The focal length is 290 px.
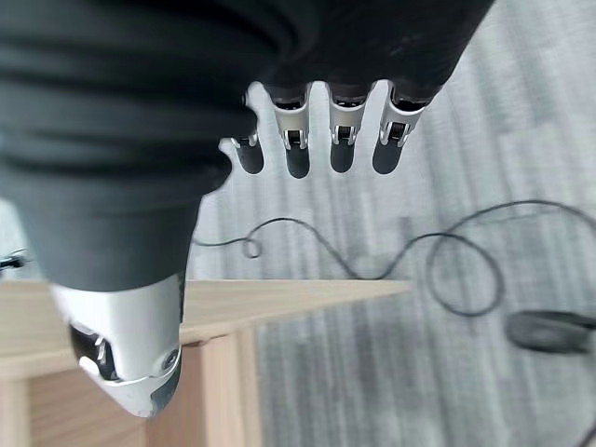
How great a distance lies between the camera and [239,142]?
17.1 cm

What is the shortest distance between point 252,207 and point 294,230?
6.02 inches

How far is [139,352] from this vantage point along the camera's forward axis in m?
0.07

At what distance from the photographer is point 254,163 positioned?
7.70 inches

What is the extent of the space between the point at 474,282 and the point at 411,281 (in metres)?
0.11

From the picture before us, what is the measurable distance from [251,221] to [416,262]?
43.5 centimetres

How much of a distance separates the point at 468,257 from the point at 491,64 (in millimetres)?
389

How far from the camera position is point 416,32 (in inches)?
2.82

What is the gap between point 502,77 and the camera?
0.57m

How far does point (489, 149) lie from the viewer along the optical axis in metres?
0.57

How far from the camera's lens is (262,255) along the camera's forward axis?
2.586ft

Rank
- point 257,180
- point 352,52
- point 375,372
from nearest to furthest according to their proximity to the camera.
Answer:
point 352,52, point 375,372, point 257,180

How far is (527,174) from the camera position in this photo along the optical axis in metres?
0.53

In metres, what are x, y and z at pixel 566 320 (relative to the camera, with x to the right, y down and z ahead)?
(0.472, 0.139, 0.482)

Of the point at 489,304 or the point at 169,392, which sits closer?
the point at 169,392

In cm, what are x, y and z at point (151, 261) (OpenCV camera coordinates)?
(-2.8, 0.5, 6.3)

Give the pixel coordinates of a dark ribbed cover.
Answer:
[141,113]

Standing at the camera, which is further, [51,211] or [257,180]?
[257,180]
